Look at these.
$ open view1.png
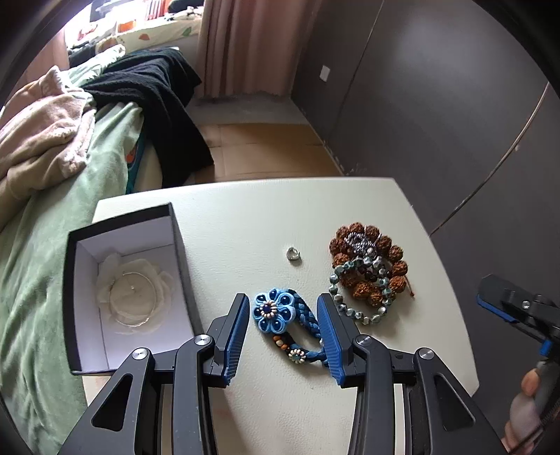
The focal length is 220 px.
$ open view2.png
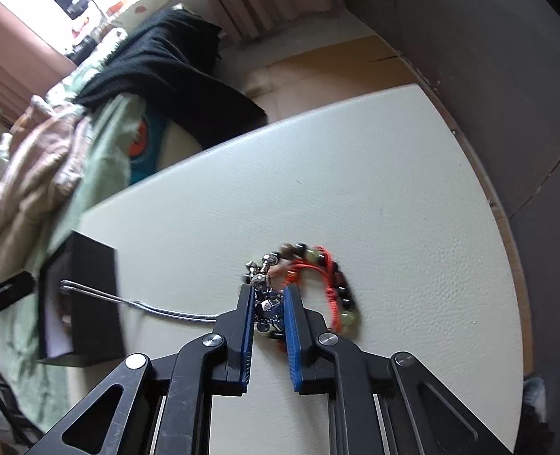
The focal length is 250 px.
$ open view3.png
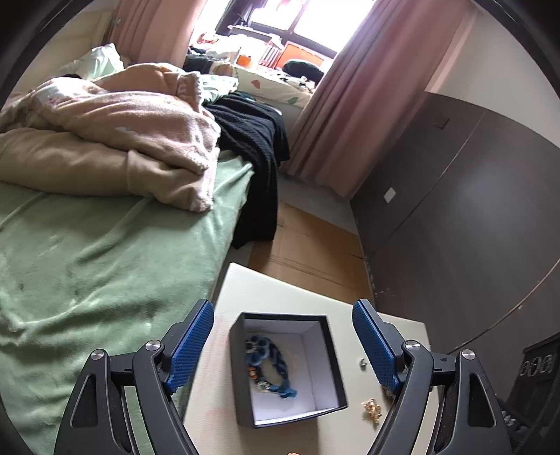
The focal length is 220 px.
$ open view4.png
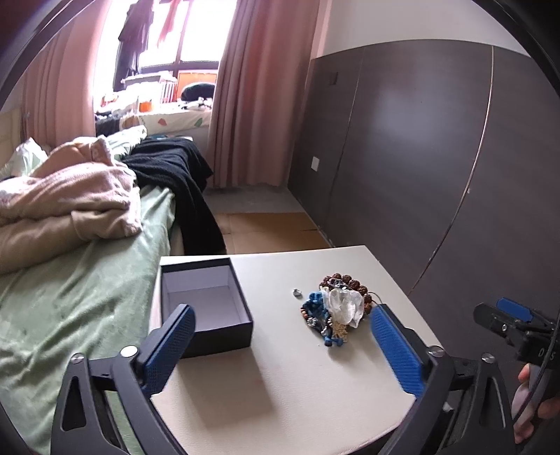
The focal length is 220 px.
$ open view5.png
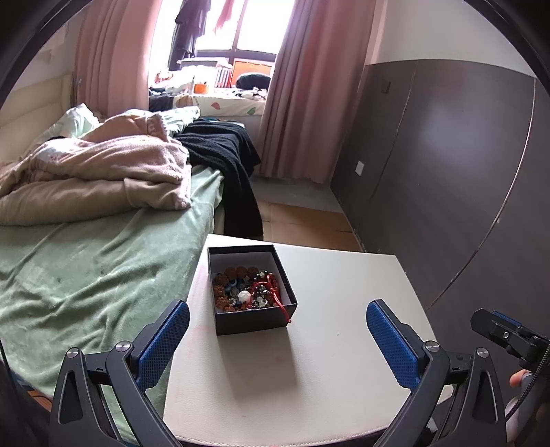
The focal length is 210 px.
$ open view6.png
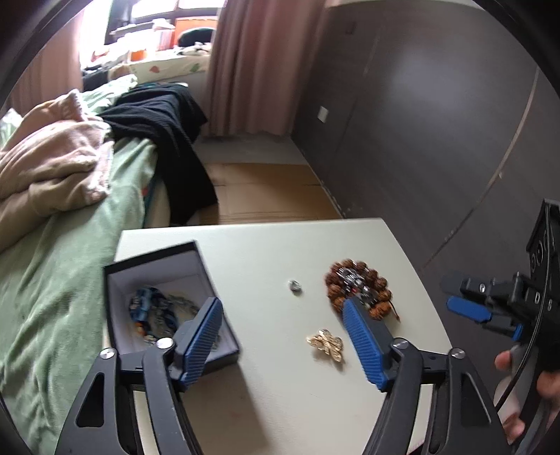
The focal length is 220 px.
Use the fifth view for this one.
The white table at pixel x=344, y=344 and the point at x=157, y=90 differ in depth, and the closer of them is the white table at pixel x=344, y=344.
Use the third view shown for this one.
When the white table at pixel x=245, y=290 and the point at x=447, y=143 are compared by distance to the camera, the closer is the white table at pixel x=245, y=290.
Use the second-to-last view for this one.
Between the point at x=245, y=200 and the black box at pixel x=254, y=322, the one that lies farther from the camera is the point at x=245, y=200.
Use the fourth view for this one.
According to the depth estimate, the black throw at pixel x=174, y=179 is 63 centimeters from the camera.
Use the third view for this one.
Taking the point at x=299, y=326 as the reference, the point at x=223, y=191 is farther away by 17 centimeters.
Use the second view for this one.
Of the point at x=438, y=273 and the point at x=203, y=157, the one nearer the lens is the point at x=438, y=273.
